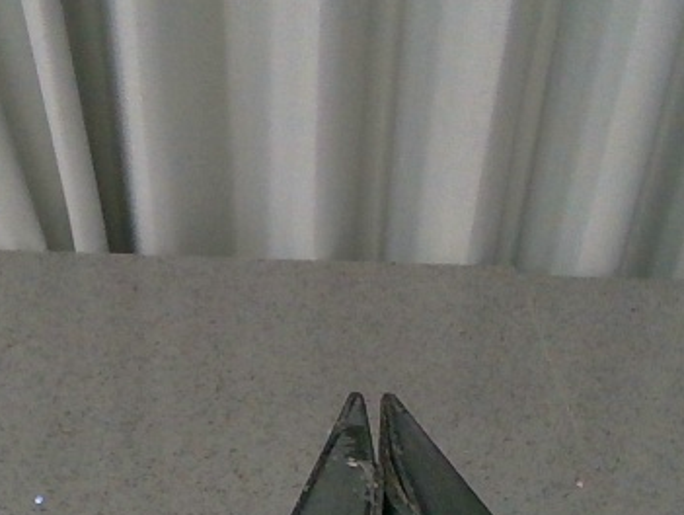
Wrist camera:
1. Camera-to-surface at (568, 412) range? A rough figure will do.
Maybe 53 centimeters.
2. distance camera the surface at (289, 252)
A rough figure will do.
Estimated at 70 centimeters.
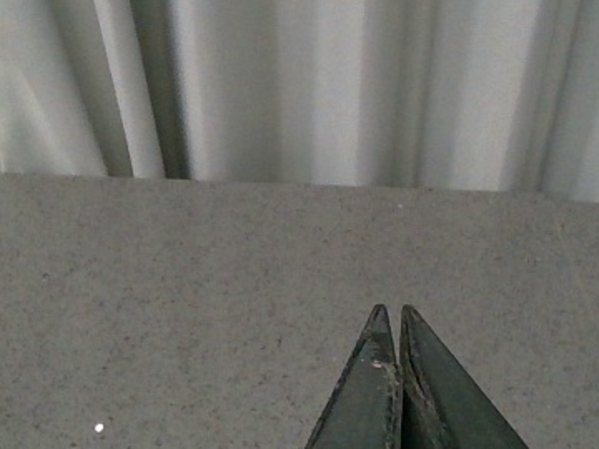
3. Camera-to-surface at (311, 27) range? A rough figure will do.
Maybe 57 centimeters.
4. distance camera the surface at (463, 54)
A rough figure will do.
Estimated at 57 centimeters.
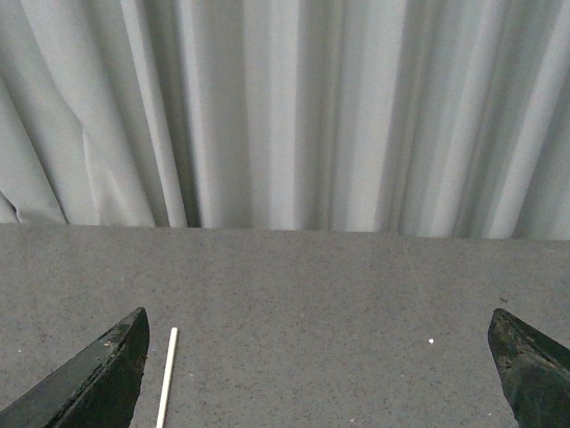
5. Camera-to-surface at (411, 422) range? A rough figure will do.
Maybe 39 centimeters.
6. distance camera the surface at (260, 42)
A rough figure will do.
Estimated at 59 centimeters.
